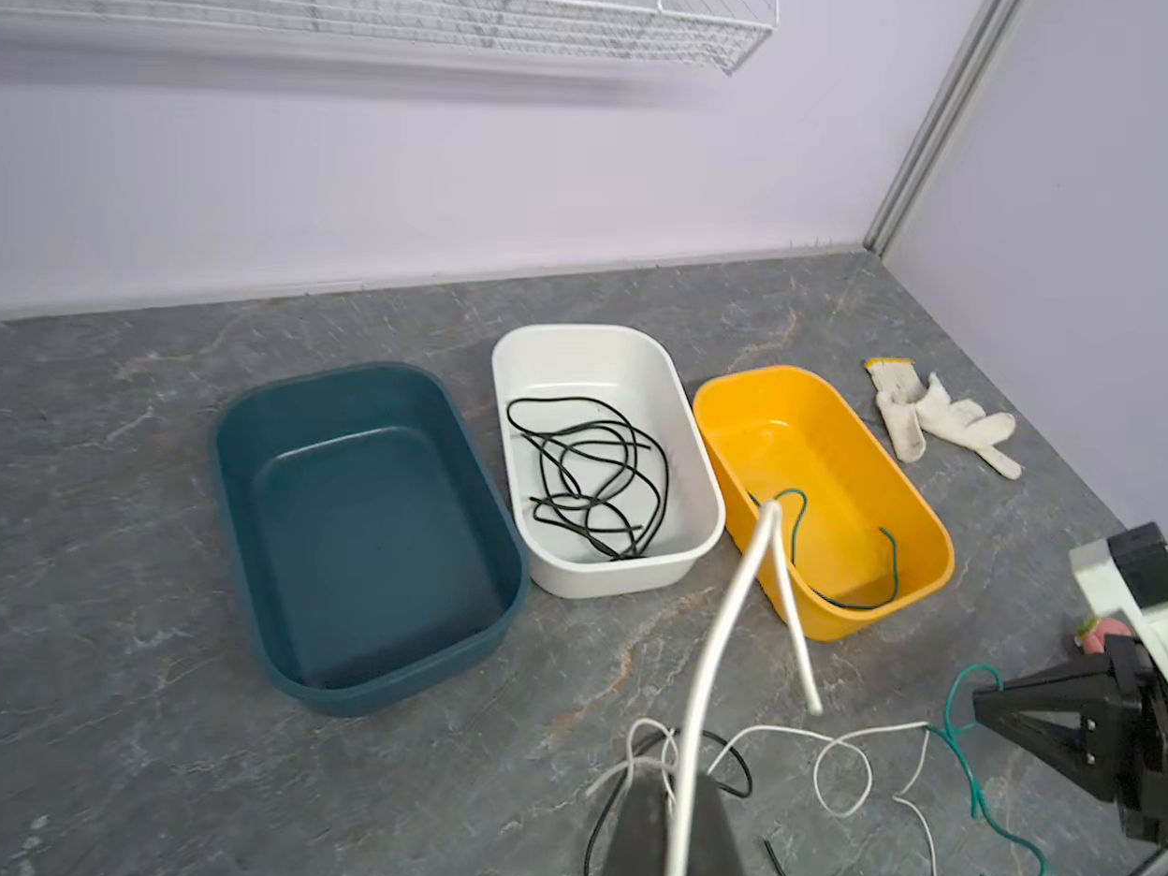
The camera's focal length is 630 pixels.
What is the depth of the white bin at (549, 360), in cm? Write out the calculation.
Actual size ≈ 17.0 cm
Edge pixels: (506, 471), (700, 439)
Size in pixels = √((700 − 506)² + (471 − 439)²) = 197 px
Depth = focal length × actual size / size in pixels = 630 × 17.0 / 197 = 54.4 cm
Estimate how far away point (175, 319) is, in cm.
57.1
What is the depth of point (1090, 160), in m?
0.726
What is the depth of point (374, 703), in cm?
38.2
